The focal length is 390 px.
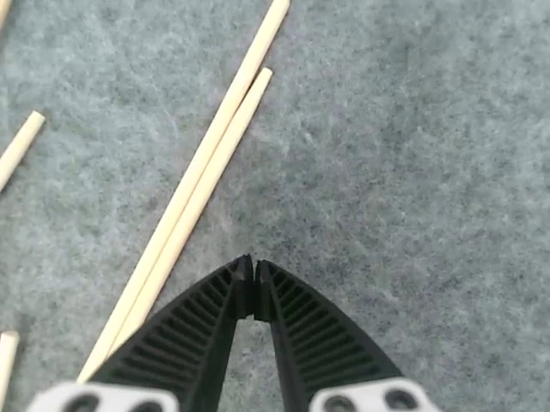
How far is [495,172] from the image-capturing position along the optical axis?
0.431 feet

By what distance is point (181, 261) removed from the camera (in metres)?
0.138

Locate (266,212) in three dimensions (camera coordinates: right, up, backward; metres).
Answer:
(-0.001, -0.004, -0.136)

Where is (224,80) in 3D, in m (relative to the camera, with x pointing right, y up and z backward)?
(-0.016, 0.043, -0.138)

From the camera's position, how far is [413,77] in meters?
0.134

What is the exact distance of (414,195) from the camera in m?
0.133

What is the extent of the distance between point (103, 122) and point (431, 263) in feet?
0.410

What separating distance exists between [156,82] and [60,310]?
0.089 m

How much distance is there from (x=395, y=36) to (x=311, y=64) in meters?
0.030

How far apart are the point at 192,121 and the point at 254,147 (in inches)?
0.94

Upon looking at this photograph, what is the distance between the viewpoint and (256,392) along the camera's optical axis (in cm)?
13.5

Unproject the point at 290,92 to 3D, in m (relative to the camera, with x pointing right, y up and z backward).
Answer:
(0.007, 0.038, -0.136)

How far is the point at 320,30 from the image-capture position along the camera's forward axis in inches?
5.36

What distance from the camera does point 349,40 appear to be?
135 millimetres

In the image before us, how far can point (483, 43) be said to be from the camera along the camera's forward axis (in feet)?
0.434

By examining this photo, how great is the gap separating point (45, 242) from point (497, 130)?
0.533 feet

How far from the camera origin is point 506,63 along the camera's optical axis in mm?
132

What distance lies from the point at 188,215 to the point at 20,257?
0.065 metres
